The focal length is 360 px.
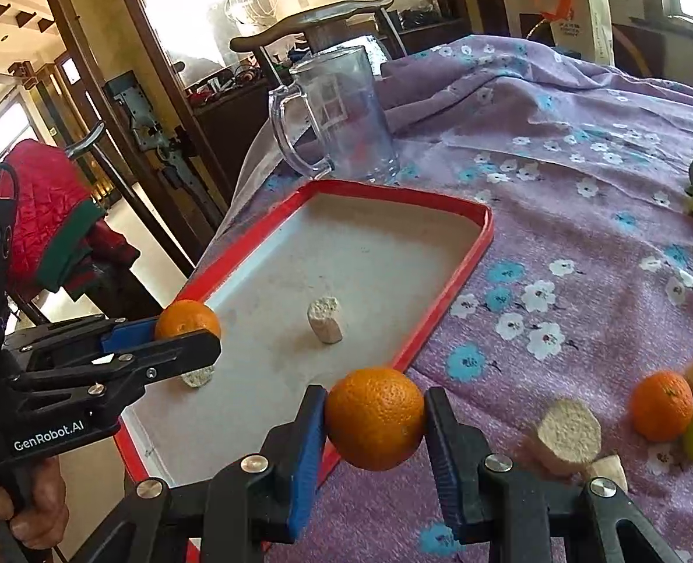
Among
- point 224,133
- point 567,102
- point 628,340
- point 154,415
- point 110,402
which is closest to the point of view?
point 110,402

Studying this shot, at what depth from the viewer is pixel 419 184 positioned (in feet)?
1.162

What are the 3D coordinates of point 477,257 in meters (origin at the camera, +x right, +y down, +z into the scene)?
(0.090, -0.017, 0.235)

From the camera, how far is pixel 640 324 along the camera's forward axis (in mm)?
164

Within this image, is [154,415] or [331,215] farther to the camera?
[331,215]

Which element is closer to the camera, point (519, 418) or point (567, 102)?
point (519, 418)

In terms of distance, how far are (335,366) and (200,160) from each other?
1.235 meters

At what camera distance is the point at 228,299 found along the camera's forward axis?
1.053ft

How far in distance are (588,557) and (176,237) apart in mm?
1503

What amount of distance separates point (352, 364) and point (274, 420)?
6.3 cm

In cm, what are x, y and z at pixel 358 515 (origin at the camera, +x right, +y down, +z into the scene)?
(0.4, 12.0, 15.6)

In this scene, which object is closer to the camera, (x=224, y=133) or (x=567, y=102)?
(x=567, y=102)

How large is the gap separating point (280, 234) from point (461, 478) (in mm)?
319

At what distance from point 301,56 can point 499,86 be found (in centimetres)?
99.6

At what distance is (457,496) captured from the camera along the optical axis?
2.45 inches

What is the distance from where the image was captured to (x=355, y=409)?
10.2cm

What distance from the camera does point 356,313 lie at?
255 mm

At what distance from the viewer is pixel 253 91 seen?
1.086m

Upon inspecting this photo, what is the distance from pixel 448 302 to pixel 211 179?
1.259 metres

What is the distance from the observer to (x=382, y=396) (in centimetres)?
10.4

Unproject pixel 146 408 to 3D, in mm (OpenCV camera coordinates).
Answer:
(-175, 105, 260)

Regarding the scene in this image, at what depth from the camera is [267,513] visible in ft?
0.204

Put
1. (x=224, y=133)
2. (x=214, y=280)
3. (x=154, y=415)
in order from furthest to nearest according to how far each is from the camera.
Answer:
(x=224, y=133), (x=214, y=280), (x=154, y=415)
